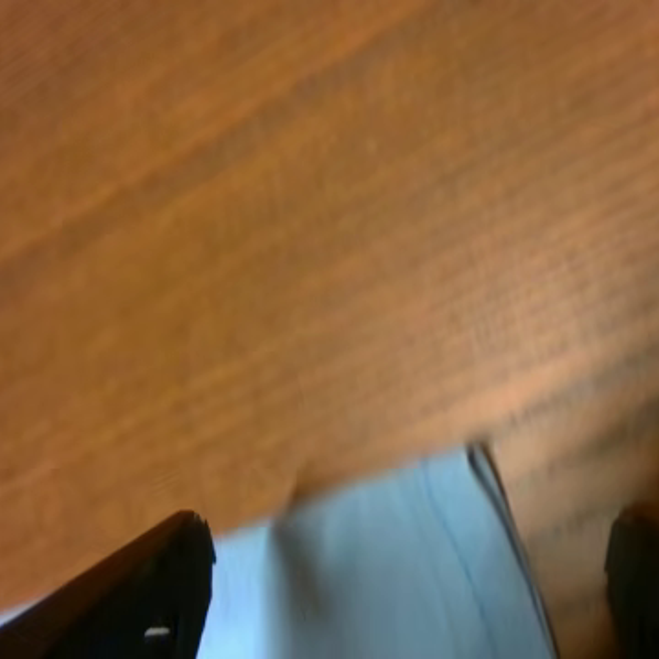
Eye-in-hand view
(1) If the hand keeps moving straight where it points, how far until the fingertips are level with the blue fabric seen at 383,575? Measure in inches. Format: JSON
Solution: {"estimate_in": 0.4}
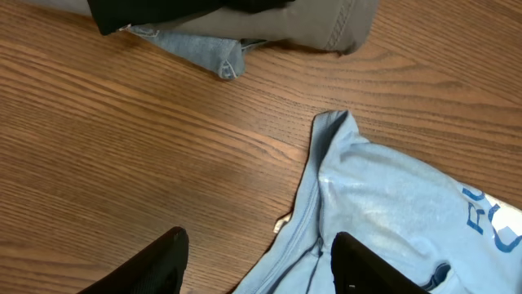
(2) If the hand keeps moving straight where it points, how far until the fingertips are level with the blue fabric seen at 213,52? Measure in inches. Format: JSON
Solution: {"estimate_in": 5.7}
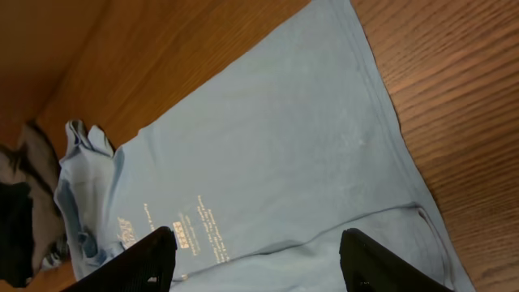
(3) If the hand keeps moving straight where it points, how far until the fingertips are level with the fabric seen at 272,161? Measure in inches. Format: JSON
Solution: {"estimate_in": 7.7}
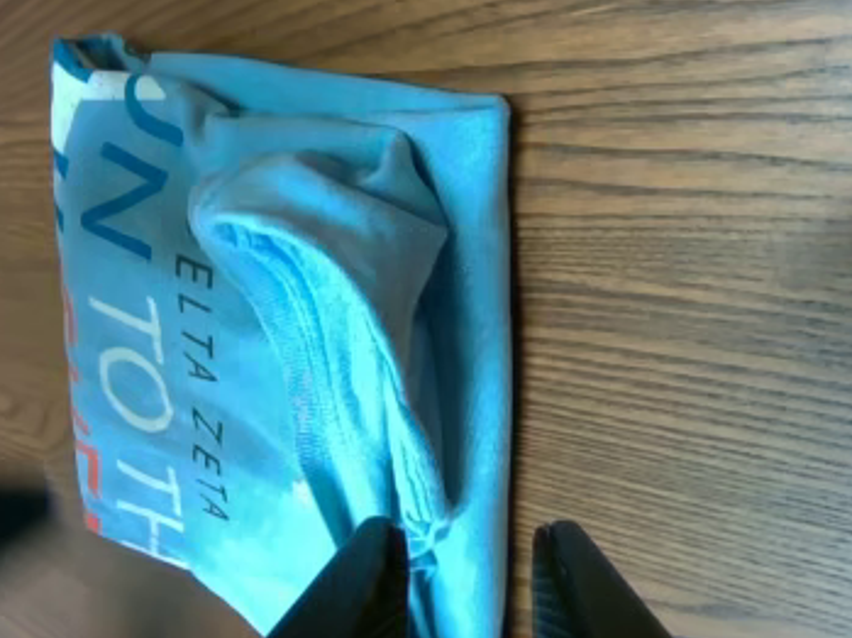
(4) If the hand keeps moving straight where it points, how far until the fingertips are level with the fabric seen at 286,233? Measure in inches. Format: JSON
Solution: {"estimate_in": 4.8}
